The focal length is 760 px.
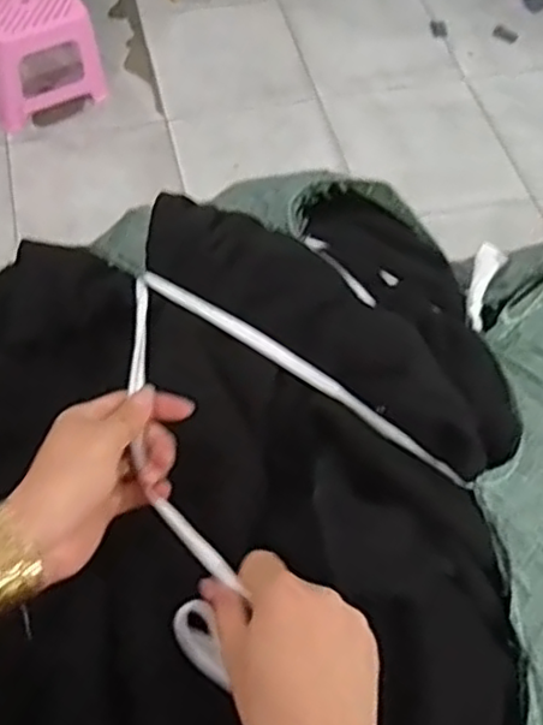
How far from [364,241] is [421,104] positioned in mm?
1504

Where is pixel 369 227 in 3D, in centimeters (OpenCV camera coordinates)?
(7.8, -11.1, 62.2)

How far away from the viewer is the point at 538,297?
60.9 centimetres

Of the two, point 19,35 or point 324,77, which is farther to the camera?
point 324,77

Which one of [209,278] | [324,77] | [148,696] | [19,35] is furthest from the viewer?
[324,77]

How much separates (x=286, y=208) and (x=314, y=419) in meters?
0.21

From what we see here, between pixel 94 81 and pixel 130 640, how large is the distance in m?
1.61

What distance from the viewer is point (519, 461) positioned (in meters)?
0.57

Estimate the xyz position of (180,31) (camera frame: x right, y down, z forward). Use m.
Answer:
(-0.241, -0.896, 1.948)

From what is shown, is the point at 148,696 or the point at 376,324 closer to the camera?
the point at 148,696

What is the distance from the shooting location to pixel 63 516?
15.25 inches

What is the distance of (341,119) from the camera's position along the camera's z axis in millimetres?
1895

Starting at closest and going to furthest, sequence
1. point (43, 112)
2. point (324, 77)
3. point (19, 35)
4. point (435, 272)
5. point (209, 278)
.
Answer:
1. point (209, 278)
2. point (435, 272)
3. point (19, 35)
4. point (43, 112)
5. point (324, 77)

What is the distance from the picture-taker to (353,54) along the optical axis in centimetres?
200.6

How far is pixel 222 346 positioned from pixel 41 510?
189 millimetres

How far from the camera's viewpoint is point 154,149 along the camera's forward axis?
1.76 metres

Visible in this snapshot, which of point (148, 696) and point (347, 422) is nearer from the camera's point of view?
point (148, 696)

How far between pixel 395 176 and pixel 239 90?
44.9 cm

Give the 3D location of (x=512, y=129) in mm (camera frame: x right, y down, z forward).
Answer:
(594, -588, 1932)

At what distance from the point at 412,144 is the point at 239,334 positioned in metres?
1.51

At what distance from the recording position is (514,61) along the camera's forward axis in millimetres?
2030

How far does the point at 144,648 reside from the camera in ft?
1.38

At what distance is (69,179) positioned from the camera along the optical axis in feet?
5.63
